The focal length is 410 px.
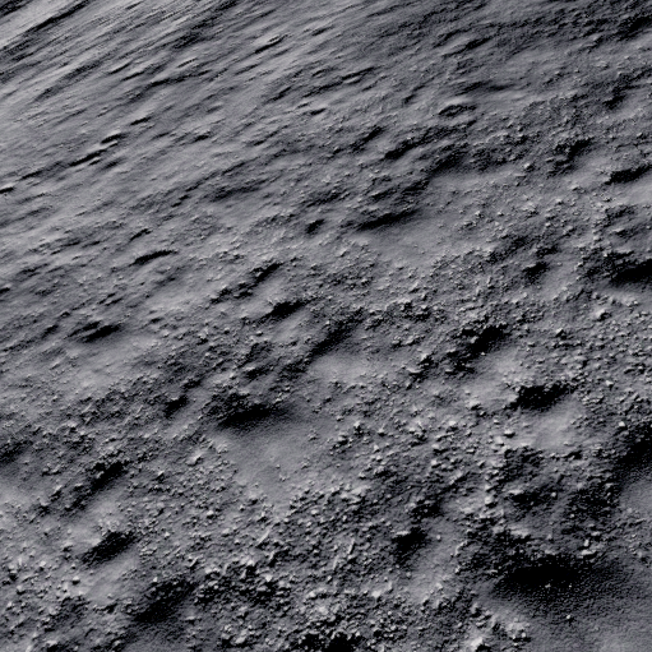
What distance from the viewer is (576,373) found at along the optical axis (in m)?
4.75

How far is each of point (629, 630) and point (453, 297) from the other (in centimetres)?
421

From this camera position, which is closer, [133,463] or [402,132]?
[133,463]

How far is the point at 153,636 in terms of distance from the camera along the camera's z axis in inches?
185

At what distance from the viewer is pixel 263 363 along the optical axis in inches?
255

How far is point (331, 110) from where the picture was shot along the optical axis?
34.1 feet

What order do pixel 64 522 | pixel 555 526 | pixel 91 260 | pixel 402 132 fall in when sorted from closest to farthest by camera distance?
pixel 555 526 < pixel 64 522 < pixel 402 132 < pixel 91 260

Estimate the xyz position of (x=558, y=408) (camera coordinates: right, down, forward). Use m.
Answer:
(2.75, 0.98, 4.58)

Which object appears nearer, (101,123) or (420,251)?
(420,251)

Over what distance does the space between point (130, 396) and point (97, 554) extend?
2388 mm

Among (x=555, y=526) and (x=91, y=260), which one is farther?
(x=91, y=260)

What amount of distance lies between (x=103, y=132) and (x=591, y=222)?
1544cm

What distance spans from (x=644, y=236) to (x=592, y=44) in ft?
18.2

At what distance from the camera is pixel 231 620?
4496 millimetres

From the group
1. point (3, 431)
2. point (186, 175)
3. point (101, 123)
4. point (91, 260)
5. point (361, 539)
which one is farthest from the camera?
point (101, 123)

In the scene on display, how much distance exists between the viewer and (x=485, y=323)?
5.57m

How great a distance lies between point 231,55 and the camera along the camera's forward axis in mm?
15106

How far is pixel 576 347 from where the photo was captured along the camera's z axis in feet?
16.2

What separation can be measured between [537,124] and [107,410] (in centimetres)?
913

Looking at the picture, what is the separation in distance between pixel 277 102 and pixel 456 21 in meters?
5.12

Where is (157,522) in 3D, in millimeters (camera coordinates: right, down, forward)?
(-2233, 2641, 5495)

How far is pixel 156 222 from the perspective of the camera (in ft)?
33.1

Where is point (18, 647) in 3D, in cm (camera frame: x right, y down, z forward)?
(-377, 398, 511)
